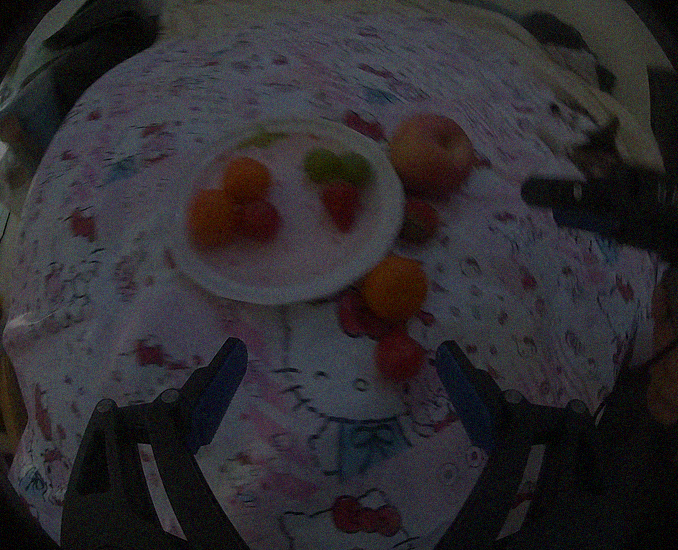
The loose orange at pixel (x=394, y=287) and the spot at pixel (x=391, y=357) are 4.5 cm apart.
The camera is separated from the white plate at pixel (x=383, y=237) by 18.7 cm.
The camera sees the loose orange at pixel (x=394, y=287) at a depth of 16.1 cm.
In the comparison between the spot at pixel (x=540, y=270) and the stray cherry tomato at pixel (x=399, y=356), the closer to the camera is the stray cherry tomato at pixel (x=399, y=356).
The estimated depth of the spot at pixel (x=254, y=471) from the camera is 11.2 cm.
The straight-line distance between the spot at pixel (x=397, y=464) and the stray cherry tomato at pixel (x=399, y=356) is 7.5 cm.
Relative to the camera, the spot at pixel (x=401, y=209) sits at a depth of 19.5 cm.
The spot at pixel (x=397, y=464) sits 12.8 cm from the camera.
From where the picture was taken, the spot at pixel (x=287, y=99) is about 26.0 cm away.
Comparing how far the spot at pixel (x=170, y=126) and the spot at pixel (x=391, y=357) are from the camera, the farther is the spot at pixel (x=170, y=126).
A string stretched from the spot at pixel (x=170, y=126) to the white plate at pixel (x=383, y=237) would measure 28.8 cm.
